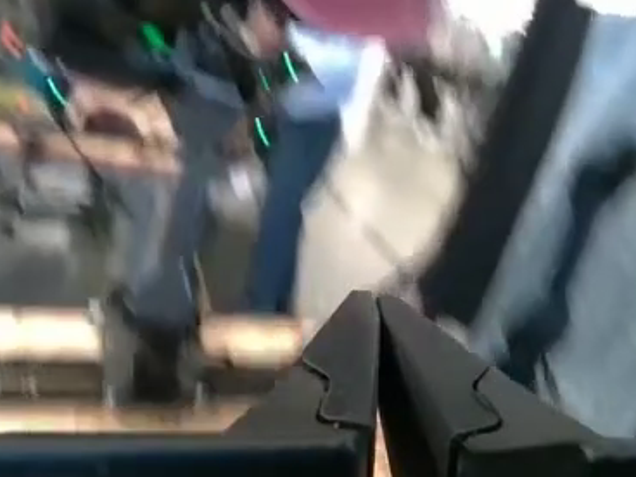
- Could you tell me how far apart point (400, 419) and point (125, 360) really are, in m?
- About 0.681 metres apart.
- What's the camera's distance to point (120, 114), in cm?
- 177.8 centimetres from the camera.
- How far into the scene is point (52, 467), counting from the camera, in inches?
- I'd estimate 1.4 inches.
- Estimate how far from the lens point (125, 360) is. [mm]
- It's roughly 706 millimetres from the lens.
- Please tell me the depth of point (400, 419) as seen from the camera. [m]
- About 0.085 metres from the camera.
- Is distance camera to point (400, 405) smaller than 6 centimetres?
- No.
